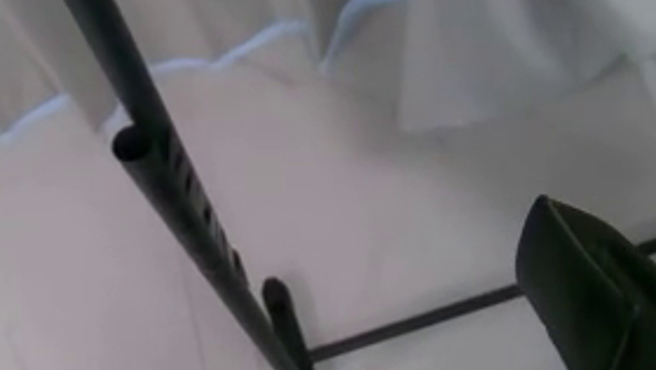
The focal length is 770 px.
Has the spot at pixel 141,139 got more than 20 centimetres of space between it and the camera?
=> Yes
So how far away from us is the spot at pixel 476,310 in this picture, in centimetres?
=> Looks like 112.5 centimetres.
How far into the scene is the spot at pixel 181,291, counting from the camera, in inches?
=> Its depth is about 46.7 inches.
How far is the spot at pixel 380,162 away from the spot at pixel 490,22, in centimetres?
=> That's roughly 62.9 centimetres.
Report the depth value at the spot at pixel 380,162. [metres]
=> That's 1.257 metres.
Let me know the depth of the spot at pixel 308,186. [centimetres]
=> Depth: 125.0 centimetres.
